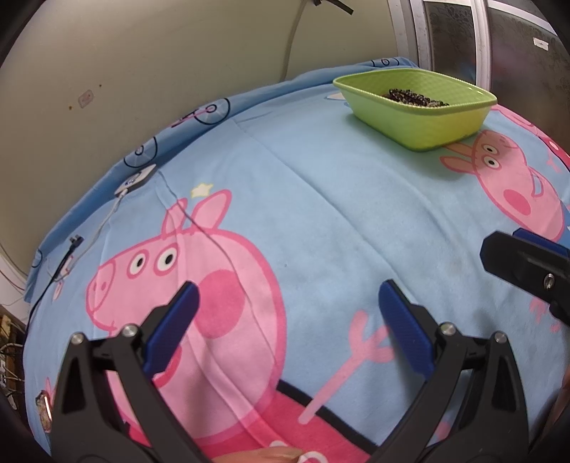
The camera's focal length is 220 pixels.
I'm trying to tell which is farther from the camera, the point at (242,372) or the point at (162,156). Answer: point at (162,156)
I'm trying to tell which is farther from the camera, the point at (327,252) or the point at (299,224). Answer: point at (299,224)
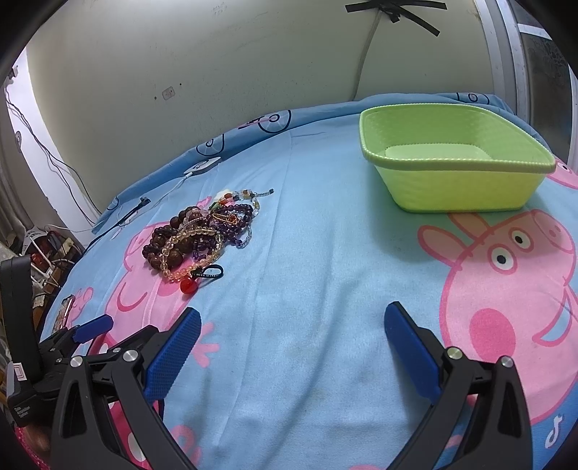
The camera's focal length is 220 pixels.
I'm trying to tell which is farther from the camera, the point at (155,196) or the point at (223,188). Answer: point at (155,196)
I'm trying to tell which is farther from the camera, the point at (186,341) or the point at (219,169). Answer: point at (219,169)
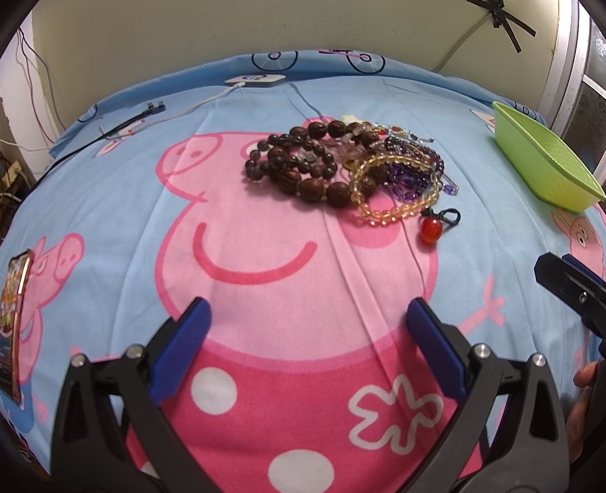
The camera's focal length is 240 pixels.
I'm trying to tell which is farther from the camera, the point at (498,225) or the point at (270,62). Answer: point at (270,62)
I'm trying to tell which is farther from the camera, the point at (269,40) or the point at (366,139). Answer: point at (269,40)
